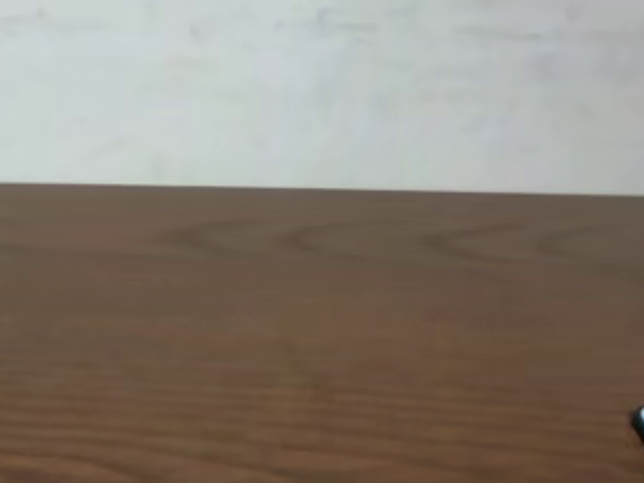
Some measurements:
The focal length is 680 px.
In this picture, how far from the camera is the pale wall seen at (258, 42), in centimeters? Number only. 56.1
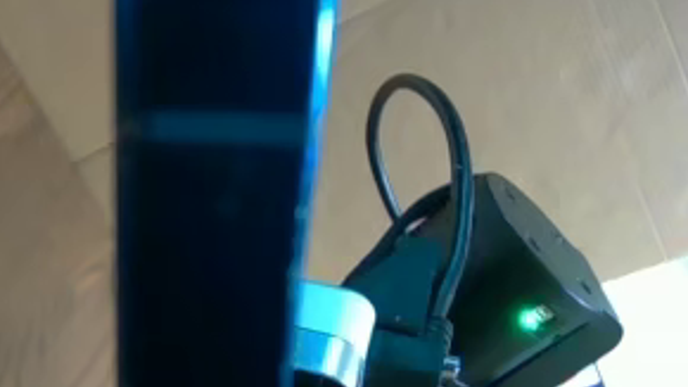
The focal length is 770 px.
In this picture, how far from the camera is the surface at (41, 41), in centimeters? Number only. 88.9
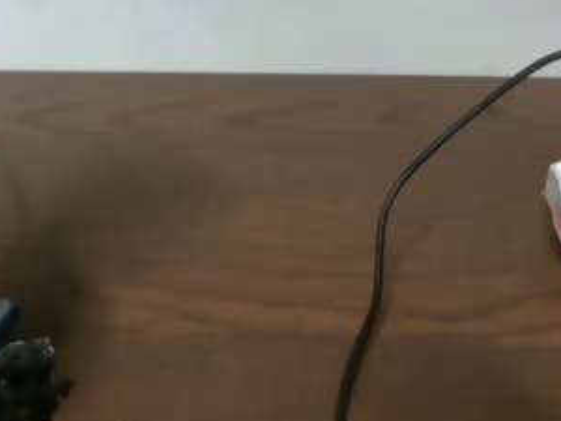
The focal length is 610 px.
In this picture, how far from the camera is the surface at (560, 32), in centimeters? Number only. 53.6
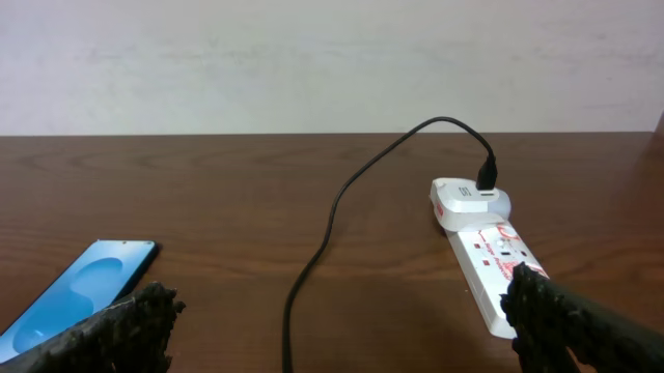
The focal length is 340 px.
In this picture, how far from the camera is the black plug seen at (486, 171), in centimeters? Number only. 33.0
